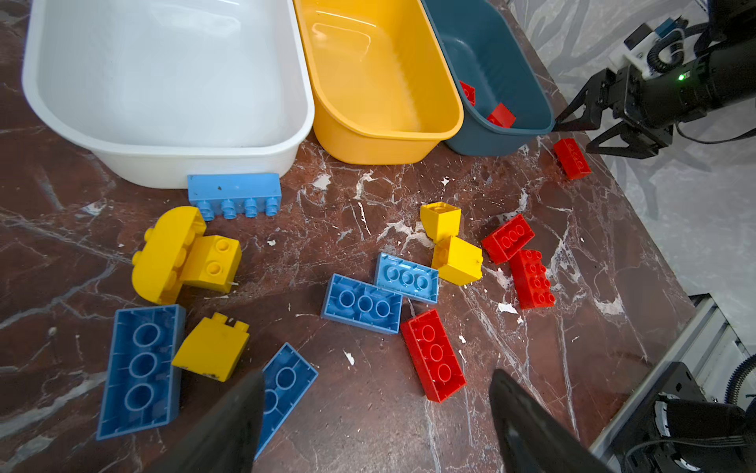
State which way the white tub at column 171, row 84 must move sideways for it to be horizontally centred in the photo.
Answer: Right.
When the red lego at column 431, row 352 is moved to the white tub at column 171, row 84, is the motion up or down in the image?
Answer: Up.
keeping the gripper still, which horizontal direction in the frame should the red lego at column 431, row 352 go to line up with it?
Answer: Left.
So in this frame, is the yellow tub at column 387, row 99 off to the left or the right of the gripper?
Answer: Right.
If the gripper stays perfectly still, does the blue lego at column 140, row 399 have to move to the right to line up with it? True or false?
Answer: True.
to bring the red lego at column 431, row 352 to the blue lego at column 140, row 399, closer to camera or farther from camera?
Answer: Closer.
With the white tub at column 171, row 84 as the reference, is the blue lego at column 140, row 399 down or up on screen?
Answer: Down.
